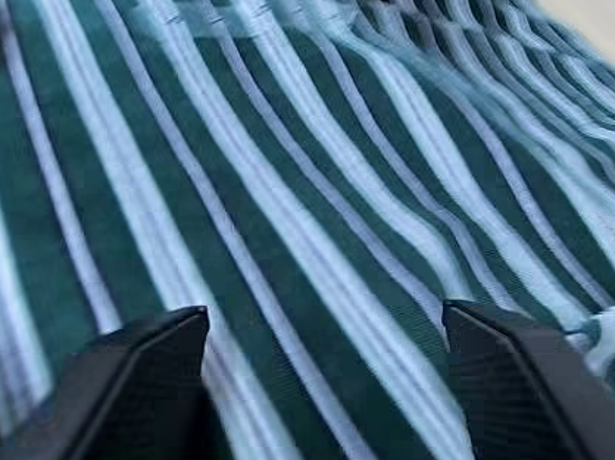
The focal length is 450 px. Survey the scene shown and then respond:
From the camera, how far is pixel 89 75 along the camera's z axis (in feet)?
0.51

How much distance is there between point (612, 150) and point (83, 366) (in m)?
0.23

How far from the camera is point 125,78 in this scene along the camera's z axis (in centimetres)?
16.0

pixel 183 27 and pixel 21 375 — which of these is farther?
pixel 183 27

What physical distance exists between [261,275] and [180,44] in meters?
0.10

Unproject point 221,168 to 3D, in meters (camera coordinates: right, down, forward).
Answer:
(-0.027, -0.019, 0.145)

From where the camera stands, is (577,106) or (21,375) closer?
(21,375)

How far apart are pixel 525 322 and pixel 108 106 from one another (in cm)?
13.8

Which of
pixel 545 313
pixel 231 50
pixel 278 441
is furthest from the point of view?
pixel 231 50

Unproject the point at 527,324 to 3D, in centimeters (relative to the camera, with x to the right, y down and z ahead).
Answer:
(3.7, 1.6, 7.1)

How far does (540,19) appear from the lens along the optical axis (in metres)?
0.28

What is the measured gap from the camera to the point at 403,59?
0.676ft

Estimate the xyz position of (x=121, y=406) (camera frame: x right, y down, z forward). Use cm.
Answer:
(-2.6, 2.5, 6.4)

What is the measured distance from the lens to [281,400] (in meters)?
0.10

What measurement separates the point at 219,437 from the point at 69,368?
38mm

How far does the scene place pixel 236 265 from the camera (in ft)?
0.41

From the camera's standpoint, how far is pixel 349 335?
0.11 metres

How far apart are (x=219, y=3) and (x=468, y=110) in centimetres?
11.5

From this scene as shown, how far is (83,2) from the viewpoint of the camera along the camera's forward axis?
18.0cm

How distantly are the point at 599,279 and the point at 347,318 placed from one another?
100mm

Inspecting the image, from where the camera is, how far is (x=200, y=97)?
163 millimetres

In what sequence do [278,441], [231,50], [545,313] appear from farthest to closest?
1. [231,50]
2. [545,313]
3. [278,441]

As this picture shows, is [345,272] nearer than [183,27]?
Yes
